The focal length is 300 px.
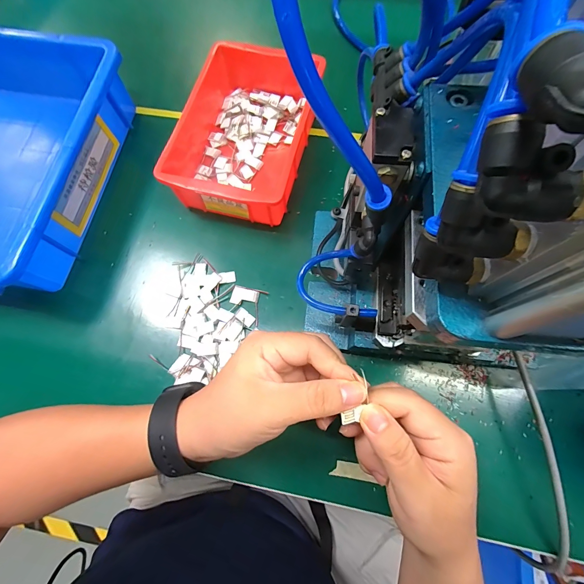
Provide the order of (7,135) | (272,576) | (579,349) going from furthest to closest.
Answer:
(7,135) → (272,576) → (579,349)

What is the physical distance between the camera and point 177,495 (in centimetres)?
44.2

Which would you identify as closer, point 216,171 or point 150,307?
point 150,307

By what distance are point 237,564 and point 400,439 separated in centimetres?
24.8

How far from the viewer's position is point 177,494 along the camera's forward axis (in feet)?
1.451

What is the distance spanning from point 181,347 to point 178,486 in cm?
27.6

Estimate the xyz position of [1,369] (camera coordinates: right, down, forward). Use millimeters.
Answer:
(-299, 80, 312)

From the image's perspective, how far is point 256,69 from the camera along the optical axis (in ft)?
1.249

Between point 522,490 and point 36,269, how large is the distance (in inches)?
18.82

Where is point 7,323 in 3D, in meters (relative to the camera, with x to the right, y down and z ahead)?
(-0.302, 0.033, 0.322)

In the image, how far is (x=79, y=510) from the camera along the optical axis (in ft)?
2.987

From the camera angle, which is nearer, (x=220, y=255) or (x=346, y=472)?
(x=346, y=472)

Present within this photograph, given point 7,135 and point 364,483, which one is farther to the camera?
point 7,135

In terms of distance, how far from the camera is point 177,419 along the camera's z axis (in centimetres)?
21.4

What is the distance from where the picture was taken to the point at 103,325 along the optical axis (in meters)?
0.322

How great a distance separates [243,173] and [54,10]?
47.6 centimetres

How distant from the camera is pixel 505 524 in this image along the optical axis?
0.836ft

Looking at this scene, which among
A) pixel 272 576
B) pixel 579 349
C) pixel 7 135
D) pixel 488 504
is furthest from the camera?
pixel 7 135

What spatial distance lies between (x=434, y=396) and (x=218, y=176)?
33.0cm

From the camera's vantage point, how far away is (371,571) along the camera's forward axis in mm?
392

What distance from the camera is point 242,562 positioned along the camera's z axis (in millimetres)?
308

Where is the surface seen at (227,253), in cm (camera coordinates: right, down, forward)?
(-7.2, -4.3, 33.9)

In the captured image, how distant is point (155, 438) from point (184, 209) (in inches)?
9.80
